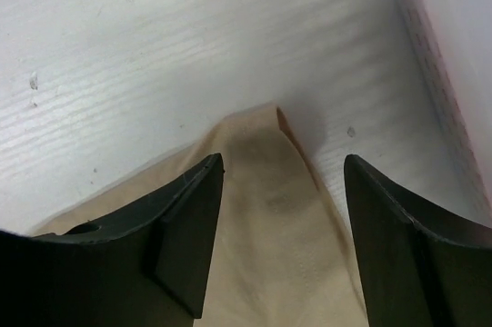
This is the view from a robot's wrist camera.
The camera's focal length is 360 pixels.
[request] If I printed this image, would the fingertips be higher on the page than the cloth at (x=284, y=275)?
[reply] yes
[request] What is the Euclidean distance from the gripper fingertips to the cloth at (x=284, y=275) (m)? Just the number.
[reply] 0.074
